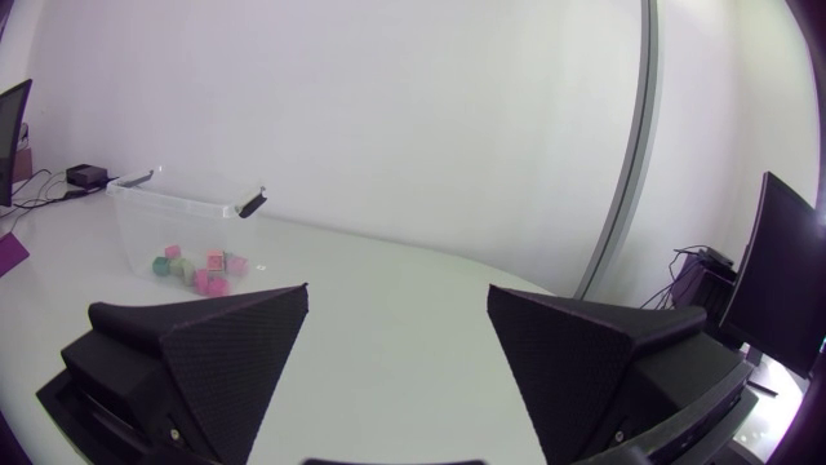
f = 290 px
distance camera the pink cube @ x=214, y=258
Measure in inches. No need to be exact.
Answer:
15 inches.
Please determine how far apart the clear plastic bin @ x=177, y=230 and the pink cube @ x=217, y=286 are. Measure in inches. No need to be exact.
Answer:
4 inches.
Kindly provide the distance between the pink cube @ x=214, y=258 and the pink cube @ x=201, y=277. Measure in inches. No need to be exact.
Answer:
2 inches.
